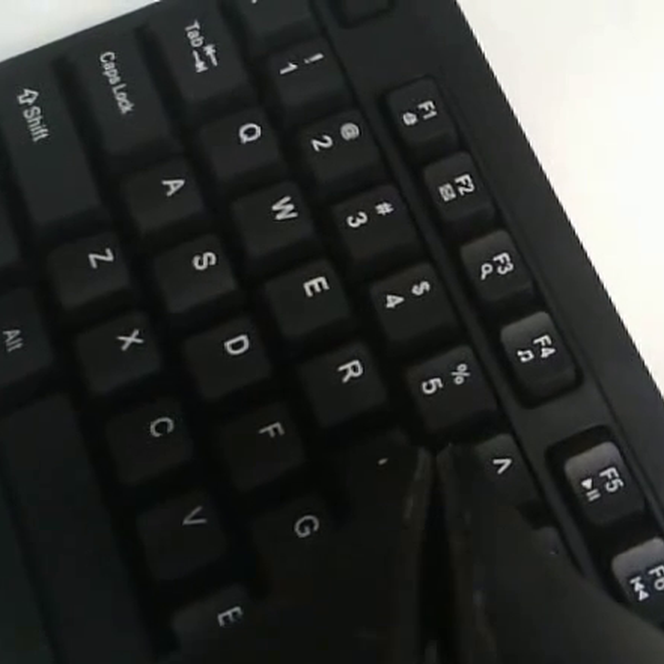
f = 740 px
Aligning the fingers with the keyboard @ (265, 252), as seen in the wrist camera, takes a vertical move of 35mm up.
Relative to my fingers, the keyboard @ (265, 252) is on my left.
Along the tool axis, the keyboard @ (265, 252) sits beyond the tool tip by 48mm.
